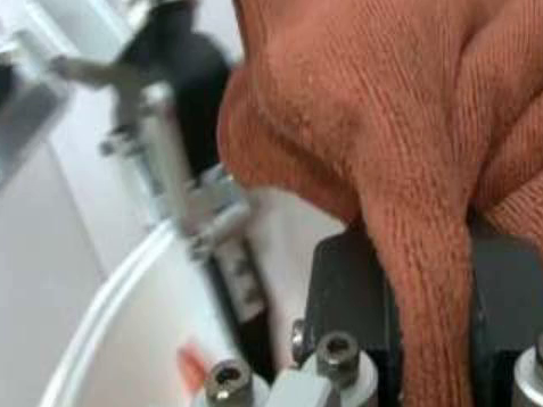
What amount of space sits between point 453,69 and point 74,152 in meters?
0.847

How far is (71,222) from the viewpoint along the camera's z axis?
93.0 centimetres

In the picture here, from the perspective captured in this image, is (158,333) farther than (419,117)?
Yes

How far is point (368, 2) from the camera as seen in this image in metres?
0.122

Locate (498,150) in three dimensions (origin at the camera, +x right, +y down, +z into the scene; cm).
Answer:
(5.3, -0.9, 12.3)

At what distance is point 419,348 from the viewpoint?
9.0 cm

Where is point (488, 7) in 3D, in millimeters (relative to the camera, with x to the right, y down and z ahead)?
(58, -39, 140)

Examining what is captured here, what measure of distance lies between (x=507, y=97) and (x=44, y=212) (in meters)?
0.875

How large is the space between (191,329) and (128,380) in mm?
33

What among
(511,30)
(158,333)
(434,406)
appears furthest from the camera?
(158,333)

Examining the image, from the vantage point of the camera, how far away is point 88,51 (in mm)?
232

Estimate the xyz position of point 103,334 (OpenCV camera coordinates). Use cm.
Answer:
(-6.7, 4.0, 24.0)

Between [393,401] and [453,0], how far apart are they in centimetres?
7.6

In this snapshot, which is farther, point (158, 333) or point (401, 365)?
point (158, 333)

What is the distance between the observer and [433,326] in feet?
0.297

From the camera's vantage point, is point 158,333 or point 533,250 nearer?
point 533,250

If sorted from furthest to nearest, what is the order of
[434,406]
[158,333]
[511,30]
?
1. [158,333]
2. [511,30]
3. [434,406]

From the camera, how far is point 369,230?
0.350 feet

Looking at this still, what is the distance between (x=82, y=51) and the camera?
0.760ft

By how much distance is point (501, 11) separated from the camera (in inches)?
5.44

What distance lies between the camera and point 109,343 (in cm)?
24.1

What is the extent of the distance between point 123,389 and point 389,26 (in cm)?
17.6
